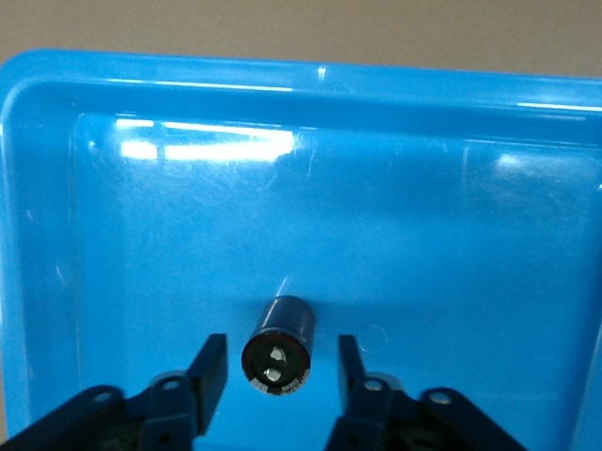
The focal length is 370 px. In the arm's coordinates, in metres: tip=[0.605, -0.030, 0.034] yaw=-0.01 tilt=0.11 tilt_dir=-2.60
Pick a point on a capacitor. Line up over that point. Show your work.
Capacitor: pixel (277, 352)
Going straight down, the gripper lands at: (281, 367)
Offset right in the image ≈ 0.000 m
Offset up in the image ≈ 0.011 m
Image right, in the arm's axes = (cos(yaw), sin(yaw)) = (cos(-0.01), sin(-0.01)) = (1.000, -0.010)
Image up, in the arm's axes = (-sin(yaw), cos(yaw)) = (0.010, 1.000)
Move = offset right × image right + offset up × image up = 0.000 × (1.000, -0.010) + 0.011 × (0.010, 1.000) = (0.000, 0.011) m
New position = tip + move = (0.605, -0.030) + (0.000, 0.011) = (0.605, -0.019) m
Distance to move = √(0.000² + 0.011²) = 0.011 m
Lined up before moving (within 0.02 m)? 0.011 < 0.02, so yes
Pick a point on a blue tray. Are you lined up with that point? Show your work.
Blue tray: pixel (179, 192)
Going straight down, the gripper lands at: (281, 367)
Offset right in the image ≈ -0.059 m
Offset up in the image ≈ 0.077 m
Image right, in the arm's axes = (cos(yaw), sin(yaw)) = (cos(-0.01), sin(-0.01)) = (1.000, -0.010)
Image up, in the arm's axes = (-sin(yaw), cos(yaw)) = (0.010, 1.000)
Move = offset right × image right + offset up × image up = -0.059 × (1.000, -0.010) + 0.077 × (0.010, 1.000) = (-0.058, 0.078) m
New position = tip + move = (0.605, -0.030) + (-0.058, 0.078) = (0.547, 0.048) m
Distance to move = √((-0.058)² + 0.078²) = 0.097 m
Lined up (within 0.02 m)? 0.097 ≥ 0.02, so no
